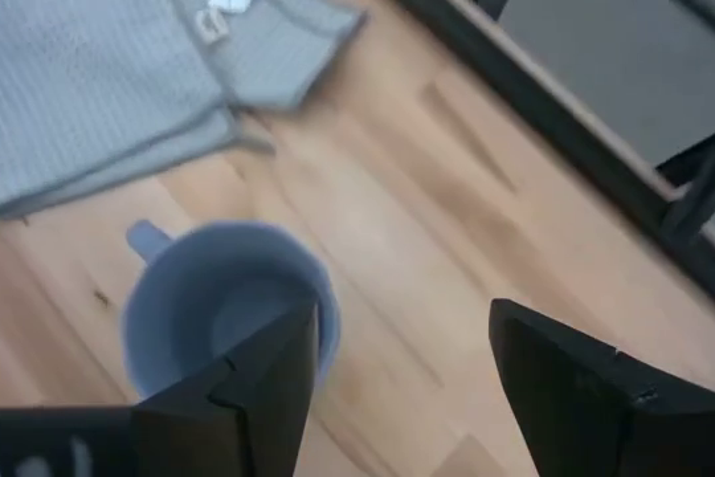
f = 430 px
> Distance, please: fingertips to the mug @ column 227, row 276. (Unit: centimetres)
About 15.7cm
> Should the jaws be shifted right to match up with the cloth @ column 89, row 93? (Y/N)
N
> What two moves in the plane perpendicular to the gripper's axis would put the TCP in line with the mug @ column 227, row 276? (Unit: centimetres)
8.7cm to the left and 4.7cm down
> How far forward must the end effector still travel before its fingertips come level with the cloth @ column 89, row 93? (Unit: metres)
About 0.218m
